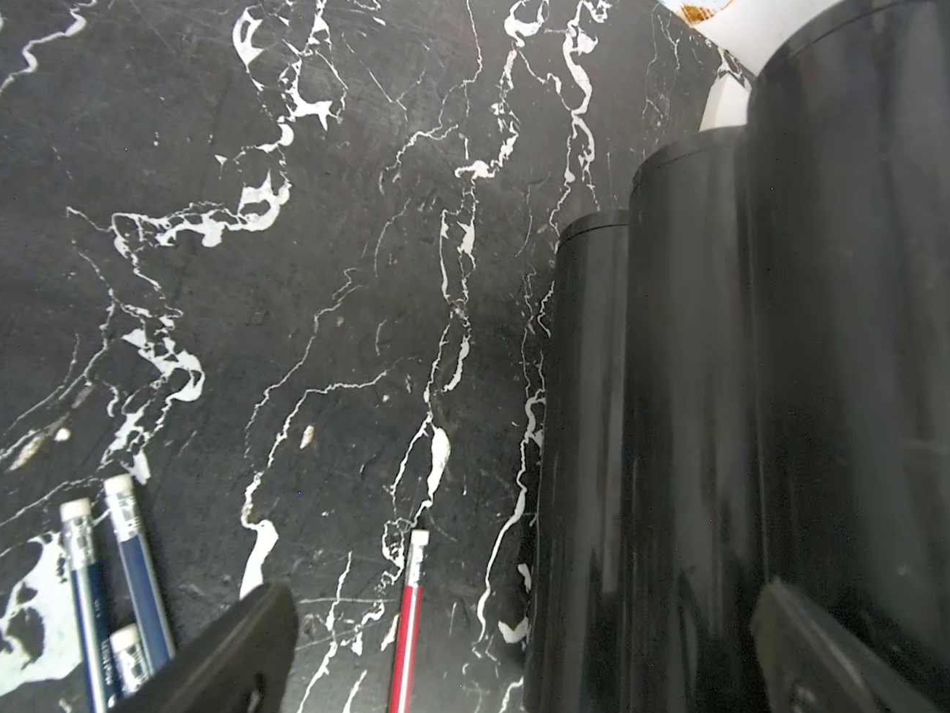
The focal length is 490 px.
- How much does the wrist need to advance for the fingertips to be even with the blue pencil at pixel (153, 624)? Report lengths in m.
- 0.037 meters
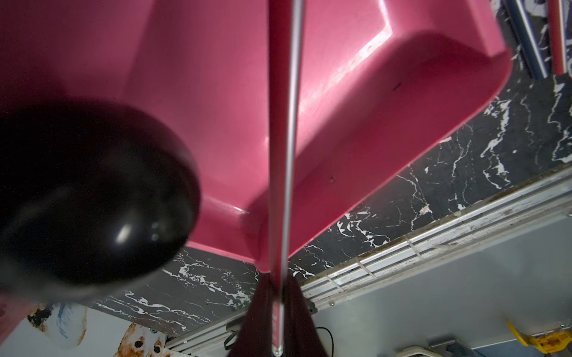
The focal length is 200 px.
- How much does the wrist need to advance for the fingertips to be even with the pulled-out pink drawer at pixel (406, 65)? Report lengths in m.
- 0.085 meters
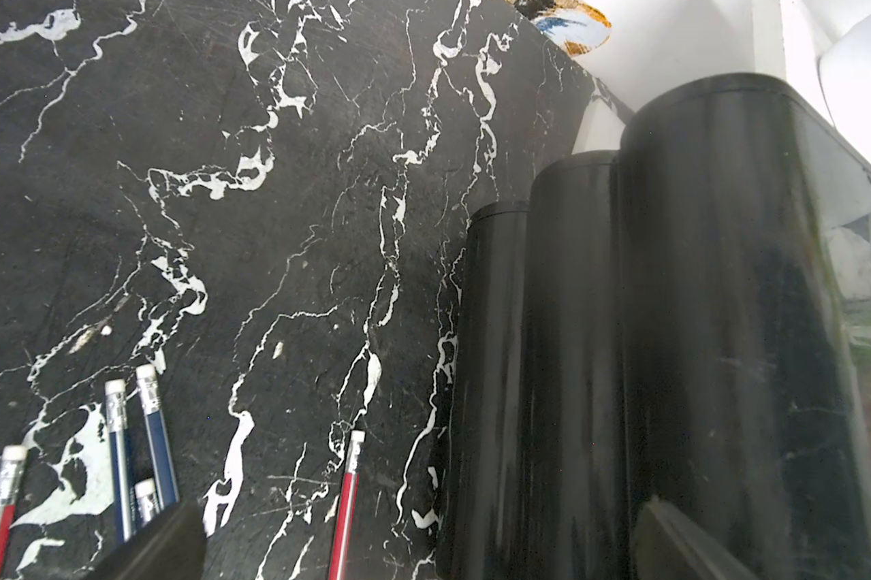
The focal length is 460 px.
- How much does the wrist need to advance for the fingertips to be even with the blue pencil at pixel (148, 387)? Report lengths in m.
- 0.092 meters
